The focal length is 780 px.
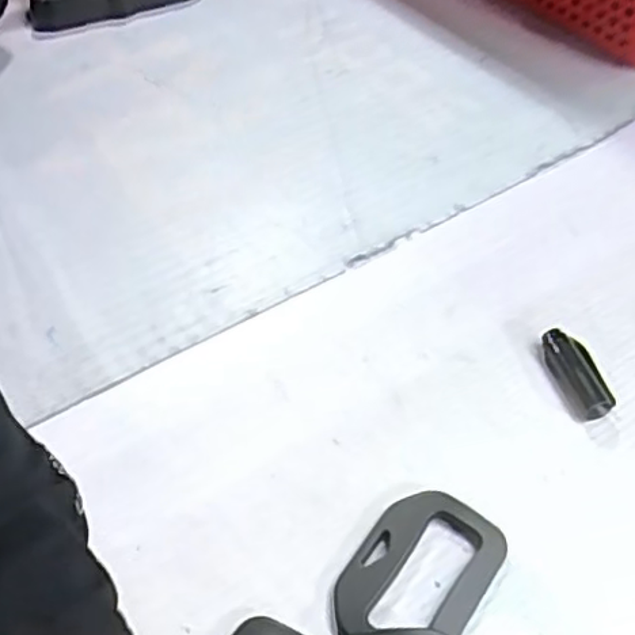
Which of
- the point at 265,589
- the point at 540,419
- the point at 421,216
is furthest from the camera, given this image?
the point at 421,216

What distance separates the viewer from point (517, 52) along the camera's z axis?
476mm

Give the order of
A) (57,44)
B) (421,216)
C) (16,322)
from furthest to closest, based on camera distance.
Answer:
(57,44) > (421,216) > (16,322)

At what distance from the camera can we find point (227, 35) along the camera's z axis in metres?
0.486

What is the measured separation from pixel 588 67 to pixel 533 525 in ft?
0.951

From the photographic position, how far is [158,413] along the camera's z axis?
302 mm

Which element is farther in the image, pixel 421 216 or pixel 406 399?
pixel 421 216

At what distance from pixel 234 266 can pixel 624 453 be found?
0.590 ft

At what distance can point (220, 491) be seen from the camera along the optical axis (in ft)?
0.910

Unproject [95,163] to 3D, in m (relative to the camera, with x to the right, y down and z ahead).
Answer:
(-0.113, -0.077, 0.402)

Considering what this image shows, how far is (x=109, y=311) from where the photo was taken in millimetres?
336

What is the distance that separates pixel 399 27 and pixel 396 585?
349 mm

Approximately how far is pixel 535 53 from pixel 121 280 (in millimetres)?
283

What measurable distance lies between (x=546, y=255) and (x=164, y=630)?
224mm

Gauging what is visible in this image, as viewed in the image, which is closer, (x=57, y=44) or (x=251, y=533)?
(x=251, y=533)

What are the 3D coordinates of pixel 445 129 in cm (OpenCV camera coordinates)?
(6.6, -9.6, 41.4)

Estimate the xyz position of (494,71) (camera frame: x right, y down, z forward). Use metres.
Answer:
(0.100, -0.139, 0.458)

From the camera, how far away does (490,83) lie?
447mm

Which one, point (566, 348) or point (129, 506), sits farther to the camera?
point (566, 348)

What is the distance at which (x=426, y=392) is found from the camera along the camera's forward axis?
30.7cm

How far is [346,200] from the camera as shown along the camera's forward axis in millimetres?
378

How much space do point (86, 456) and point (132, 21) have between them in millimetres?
323

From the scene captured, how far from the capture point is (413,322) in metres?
0.328
